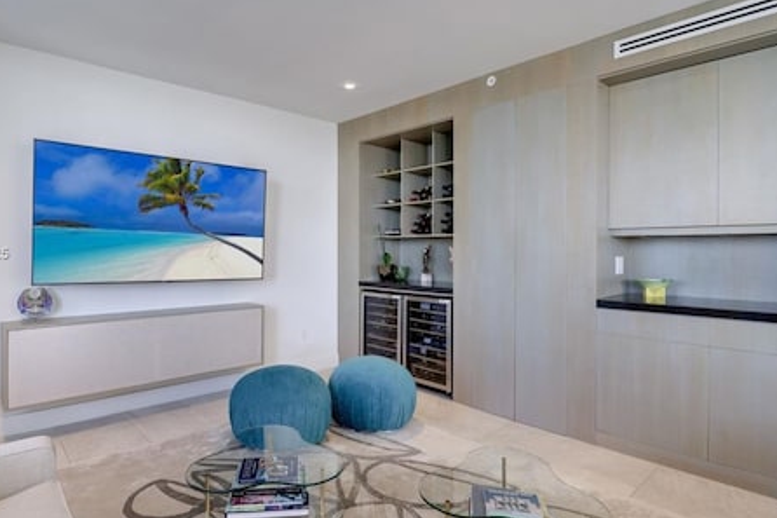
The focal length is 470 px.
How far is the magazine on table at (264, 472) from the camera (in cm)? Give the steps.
Opposite edges: (235, 472), (303, 470)
Physical size ≈ 28.6 cm
Size in pixels = √((303 - 235)² + (472 - 470)²) = 68 px
Distance = focal length · physical size / size in pixels = 470 · 28.6 / 68 = 197.7 cm
